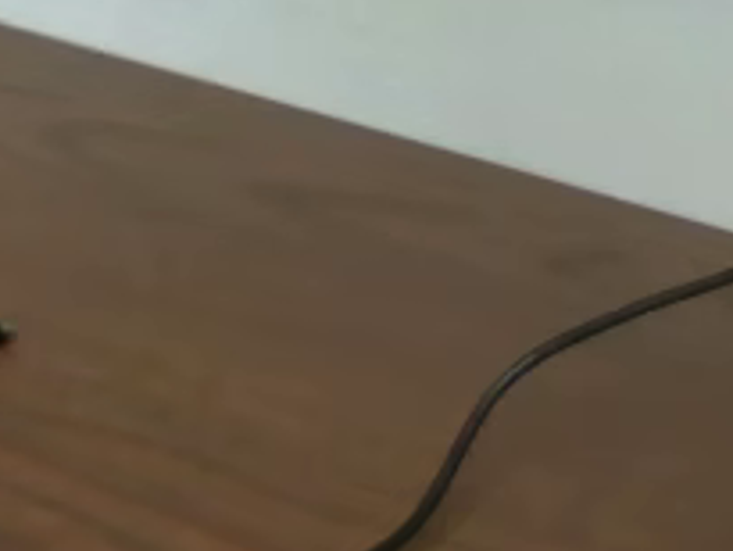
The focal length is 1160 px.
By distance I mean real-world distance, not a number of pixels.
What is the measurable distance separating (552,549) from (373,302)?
0.467 ft

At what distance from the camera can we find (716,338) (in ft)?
1.626

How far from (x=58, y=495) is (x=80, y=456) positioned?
0.064ft

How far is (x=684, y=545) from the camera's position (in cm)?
37.4

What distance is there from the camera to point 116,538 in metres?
0.332

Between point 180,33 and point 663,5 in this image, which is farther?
point 180,33

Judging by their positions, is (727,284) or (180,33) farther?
(180,33)

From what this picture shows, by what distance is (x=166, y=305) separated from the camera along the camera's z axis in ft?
1.439

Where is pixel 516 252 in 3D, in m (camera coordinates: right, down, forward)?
(0.070, -0.010, 0.531)

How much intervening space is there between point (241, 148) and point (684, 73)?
8.86 inches

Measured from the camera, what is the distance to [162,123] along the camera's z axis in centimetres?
57.4

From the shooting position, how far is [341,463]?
1.243 feet

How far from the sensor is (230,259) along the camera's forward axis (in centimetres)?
47.6

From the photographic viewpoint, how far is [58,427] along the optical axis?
1.212 feet

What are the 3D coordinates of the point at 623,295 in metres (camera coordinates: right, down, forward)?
(0.116, 0.009, 0.517)

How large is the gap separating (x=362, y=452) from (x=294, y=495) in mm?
34

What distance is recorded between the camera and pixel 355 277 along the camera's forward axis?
484 millimetres

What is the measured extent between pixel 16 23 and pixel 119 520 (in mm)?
383

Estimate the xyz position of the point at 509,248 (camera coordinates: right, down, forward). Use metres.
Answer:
(0.067, -0.012, 0.533)

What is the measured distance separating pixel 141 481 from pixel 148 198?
0.182 meters
